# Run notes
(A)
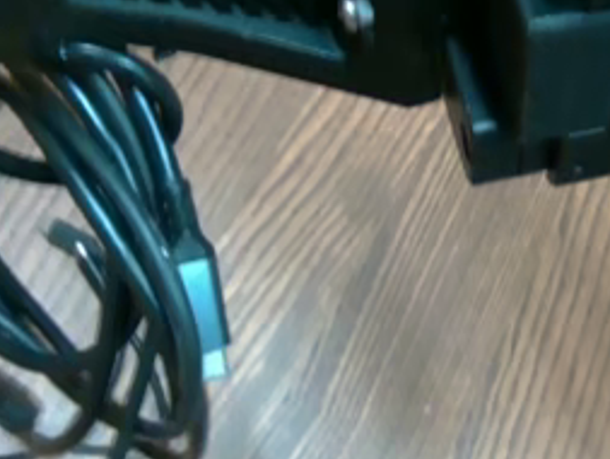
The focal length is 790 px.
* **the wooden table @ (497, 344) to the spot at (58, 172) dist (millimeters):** 316
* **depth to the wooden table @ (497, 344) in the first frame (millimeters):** 425
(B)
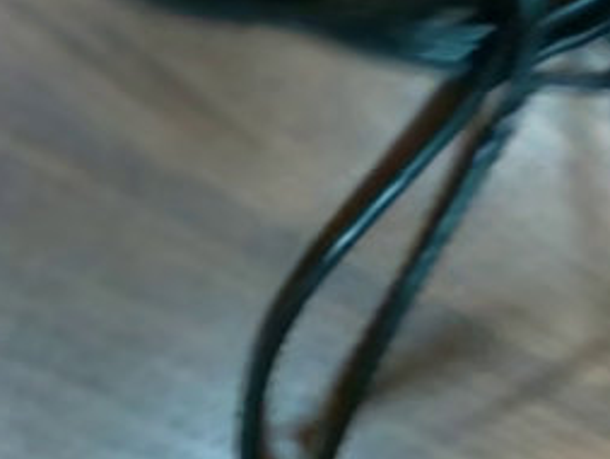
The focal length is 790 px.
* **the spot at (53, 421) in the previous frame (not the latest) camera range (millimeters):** 397
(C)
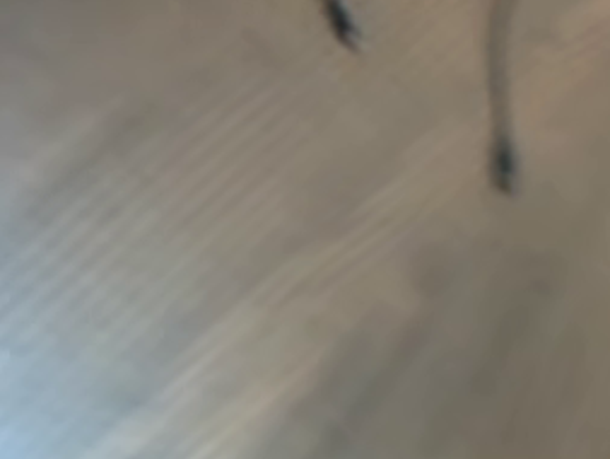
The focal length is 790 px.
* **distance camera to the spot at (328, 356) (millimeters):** 443
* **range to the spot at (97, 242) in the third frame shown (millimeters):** 417
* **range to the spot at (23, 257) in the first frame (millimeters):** 430
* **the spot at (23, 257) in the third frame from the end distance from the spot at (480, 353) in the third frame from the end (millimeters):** 240
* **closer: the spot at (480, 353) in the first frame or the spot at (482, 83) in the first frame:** spot at (482, 83) in the first frame
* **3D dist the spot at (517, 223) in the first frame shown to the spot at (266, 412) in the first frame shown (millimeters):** 181
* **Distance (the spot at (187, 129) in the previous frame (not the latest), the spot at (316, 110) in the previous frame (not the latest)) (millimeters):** 24
